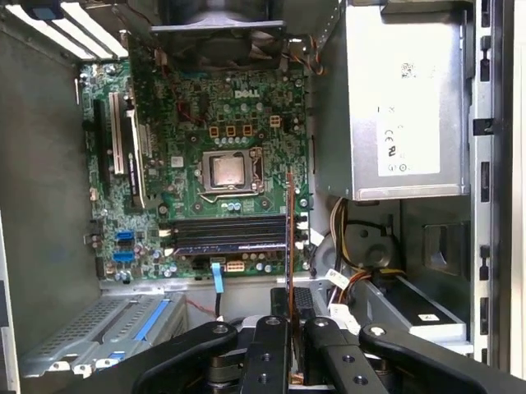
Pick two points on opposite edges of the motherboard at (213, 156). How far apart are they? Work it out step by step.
Actual size: about 24.4 cm
Endpoints: (88, 161), (307, 154)
Size in pixels = sqrt((307 - 88)^2 + (161 - 154)^2) = 219 px
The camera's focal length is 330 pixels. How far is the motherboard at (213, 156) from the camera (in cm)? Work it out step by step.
Depth = focal length * actual size / size in pixels = 330 * 24.4 / 219 = 36.8 cm
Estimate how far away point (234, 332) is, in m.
0.107
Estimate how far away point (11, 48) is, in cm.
26.3
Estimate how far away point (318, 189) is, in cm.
35.7
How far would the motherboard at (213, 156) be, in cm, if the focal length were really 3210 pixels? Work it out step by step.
Depth = focal length * actual size / size in pixels = 3210 * 24.4 / 219 = 357.6 cm
